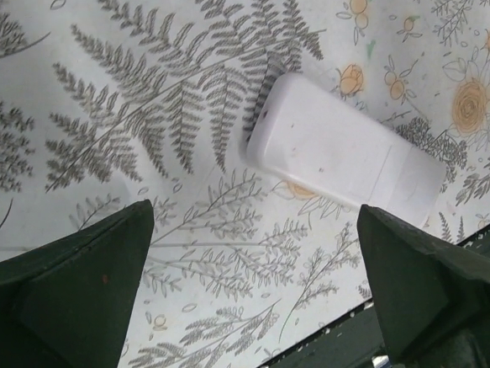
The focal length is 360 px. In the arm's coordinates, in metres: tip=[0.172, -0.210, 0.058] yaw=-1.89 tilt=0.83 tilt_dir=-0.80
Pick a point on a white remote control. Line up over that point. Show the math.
White remote control: at (318, 144)
Going straight down, the gripper lands at: (215, 191)
Offset right in the image ≈ 0.052 m
Offset up in the image ≈ 0.025 m
Image right, in the arm's axes = (cos(yaw), sin(yaw)) = (cos(-1.89), sin(-1.89)) = (-0.314, -0.949)
Image up, in the arm's axes = (-sin(yaw), cos(yaw)) = (0.949, -0.314)
Move = offset right × image right + offset up × image up = 0.052 × (-0.314, -0.949) + 0.025 × (0.949, -0.314) = (0.007, -0.057) m
Goal = tip + move = (0.172, -0.210) + (0.007, -0.057) = (0.179, -0.267) m
Length of the move = √(0.007² + (-0.057)²) = 0.057 m
Lined up before the move (within 0.02 m)? 0.057 ≥ 0.02, so no
